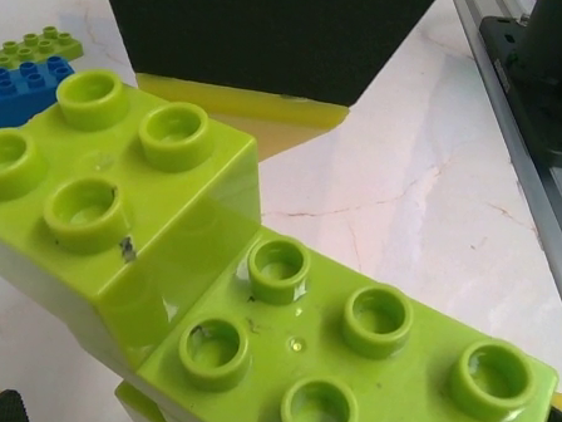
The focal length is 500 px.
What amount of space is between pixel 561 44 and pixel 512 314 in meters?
0.204

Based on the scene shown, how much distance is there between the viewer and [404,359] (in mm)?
71

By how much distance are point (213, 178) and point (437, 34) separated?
404 mm

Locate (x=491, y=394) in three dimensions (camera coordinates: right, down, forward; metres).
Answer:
(0.030, 0.026, 0.070)

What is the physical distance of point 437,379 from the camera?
0.069 metres

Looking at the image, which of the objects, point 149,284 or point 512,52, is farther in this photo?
point 512,52

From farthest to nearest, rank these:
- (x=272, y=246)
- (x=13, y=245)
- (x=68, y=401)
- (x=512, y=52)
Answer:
(x=512, y=52), (x=68, y=401), (x=272, y=246), (x=13, y=245)

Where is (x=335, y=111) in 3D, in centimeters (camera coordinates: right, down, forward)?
(0.9, -1.7, 8.6)

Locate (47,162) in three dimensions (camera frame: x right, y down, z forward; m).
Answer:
(-0.033, -0.007, 0.069)

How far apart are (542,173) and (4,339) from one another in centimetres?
28.6

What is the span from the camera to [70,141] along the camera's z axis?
72mm

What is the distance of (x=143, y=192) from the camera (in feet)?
0.214

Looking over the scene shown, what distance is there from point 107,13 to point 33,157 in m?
0.391

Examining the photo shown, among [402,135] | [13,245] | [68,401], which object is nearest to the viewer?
[13,245]

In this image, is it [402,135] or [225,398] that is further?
[402,135]

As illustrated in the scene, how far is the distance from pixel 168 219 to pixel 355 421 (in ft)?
0.114

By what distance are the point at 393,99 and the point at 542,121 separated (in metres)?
0.092

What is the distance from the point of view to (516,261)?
23.3 cm

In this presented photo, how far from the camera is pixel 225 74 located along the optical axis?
7.9cm

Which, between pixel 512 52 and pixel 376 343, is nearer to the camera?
pixel 376 343

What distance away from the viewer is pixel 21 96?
27.4 cm

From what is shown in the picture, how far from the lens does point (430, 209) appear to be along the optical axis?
257 mm

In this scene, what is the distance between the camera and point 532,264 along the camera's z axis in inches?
9.17
